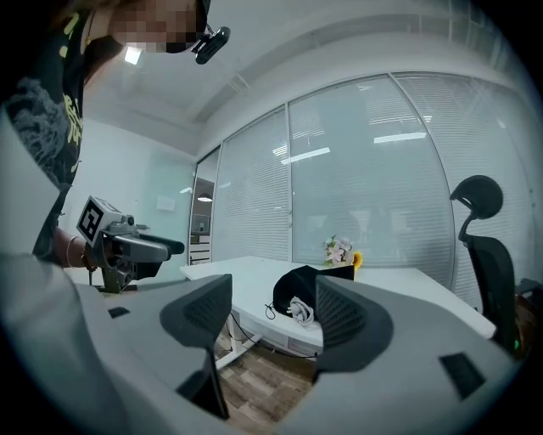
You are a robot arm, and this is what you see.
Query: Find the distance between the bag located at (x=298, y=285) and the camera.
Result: 12.5 inches
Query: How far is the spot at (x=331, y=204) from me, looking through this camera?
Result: 31.9 inches
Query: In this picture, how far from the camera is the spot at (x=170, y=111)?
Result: 70.5 inches
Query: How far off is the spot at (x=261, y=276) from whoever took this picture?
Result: 23.4 inches
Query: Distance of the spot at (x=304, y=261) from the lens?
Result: 34.0 inches
